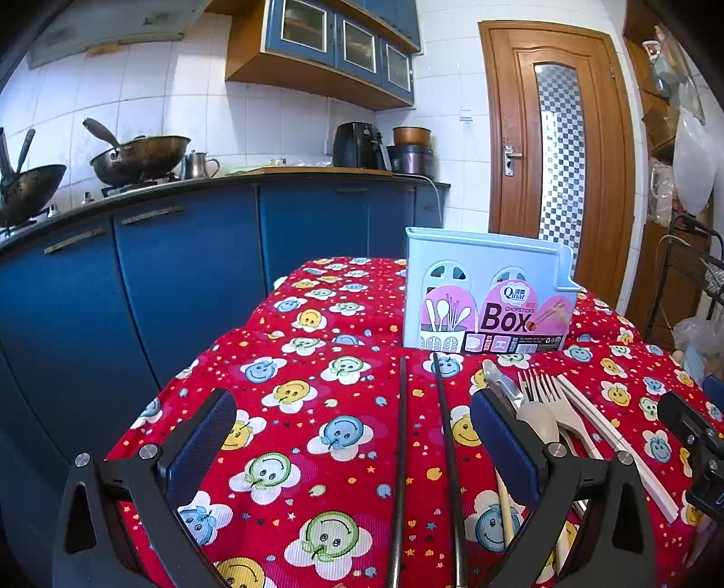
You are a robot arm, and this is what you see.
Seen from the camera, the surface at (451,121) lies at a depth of 1319 millimeters.
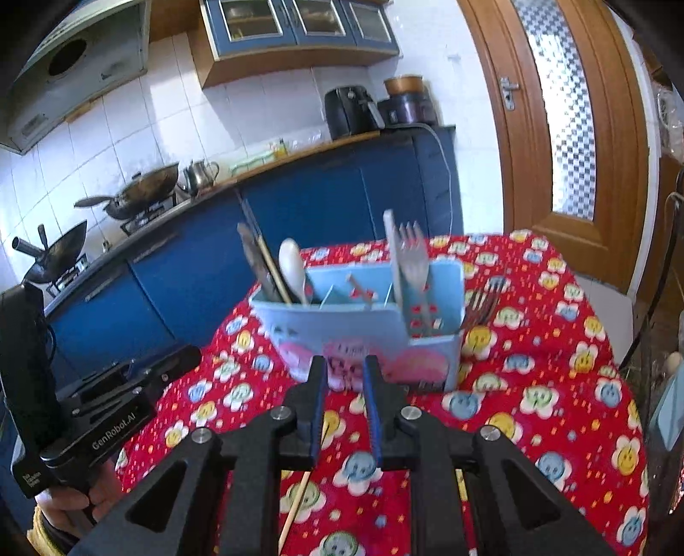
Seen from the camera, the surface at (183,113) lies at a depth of 810 millimeters.
